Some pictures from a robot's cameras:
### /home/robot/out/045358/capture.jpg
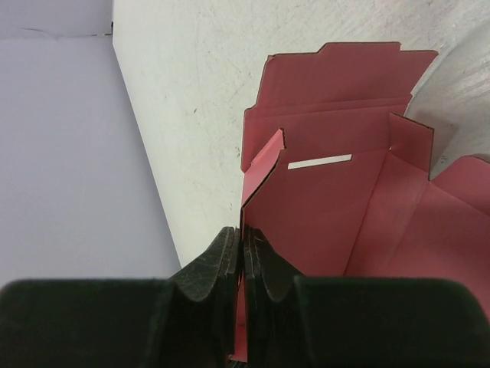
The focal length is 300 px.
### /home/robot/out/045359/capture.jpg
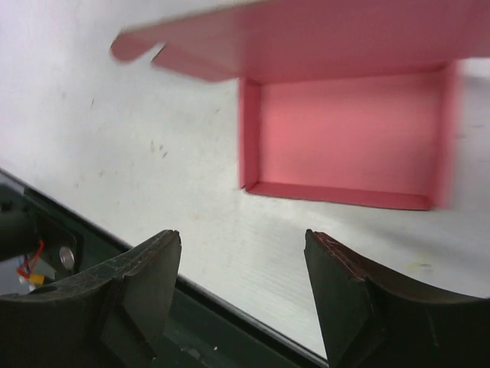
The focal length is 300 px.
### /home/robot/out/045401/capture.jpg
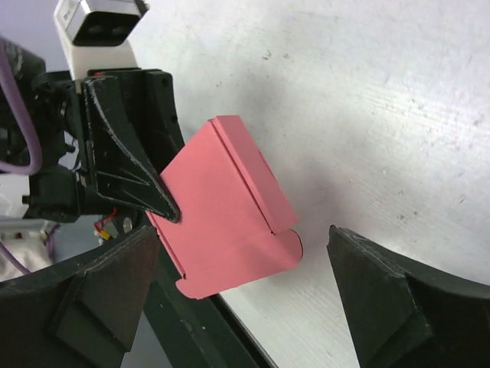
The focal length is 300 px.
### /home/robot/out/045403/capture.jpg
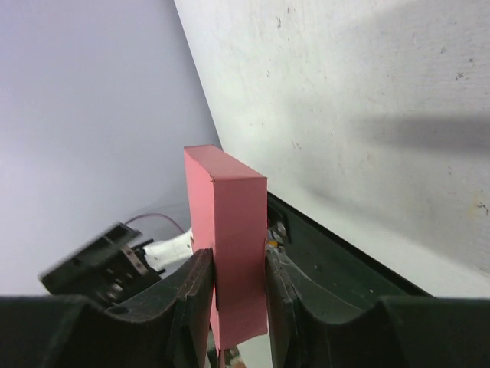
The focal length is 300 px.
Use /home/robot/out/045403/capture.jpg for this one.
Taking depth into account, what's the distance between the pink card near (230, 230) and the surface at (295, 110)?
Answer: 0.295 meters
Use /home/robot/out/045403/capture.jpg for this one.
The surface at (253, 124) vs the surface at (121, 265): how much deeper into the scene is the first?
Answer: 0.188 meters
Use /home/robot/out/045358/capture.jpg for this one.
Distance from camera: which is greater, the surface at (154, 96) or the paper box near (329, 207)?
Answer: The surface at (154, 96)
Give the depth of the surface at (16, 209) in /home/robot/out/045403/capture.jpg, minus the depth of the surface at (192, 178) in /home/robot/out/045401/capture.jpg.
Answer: 0.534 meters
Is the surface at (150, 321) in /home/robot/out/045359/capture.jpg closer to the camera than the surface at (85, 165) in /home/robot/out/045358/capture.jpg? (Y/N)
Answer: Y
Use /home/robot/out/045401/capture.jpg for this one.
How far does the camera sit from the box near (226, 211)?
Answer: 0.196 meters
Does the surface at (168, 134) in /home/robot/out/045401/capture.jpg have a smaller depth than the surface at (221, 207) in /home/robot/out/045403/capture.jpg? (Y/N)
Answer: N
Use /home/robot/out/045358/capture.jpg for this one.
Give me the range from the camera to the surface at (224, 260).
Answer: 0.095 meters
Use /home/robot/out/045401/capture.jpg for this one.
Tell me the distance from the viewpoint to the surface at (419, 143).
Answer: 0.217 meters
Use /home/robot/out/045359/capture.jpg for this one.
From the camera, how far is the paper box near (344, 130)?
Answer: 0.205 meters
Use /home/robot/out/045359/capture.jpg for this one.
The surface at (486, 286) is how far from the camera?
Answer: 0.180 meters
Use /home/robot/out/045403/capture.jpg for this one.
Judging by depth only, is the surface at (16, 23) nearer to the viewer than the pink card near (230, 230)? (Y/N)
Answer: N
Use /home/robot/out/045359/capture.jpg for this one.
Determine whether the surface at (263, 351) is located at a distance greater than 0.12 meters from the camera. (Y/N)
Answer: Y
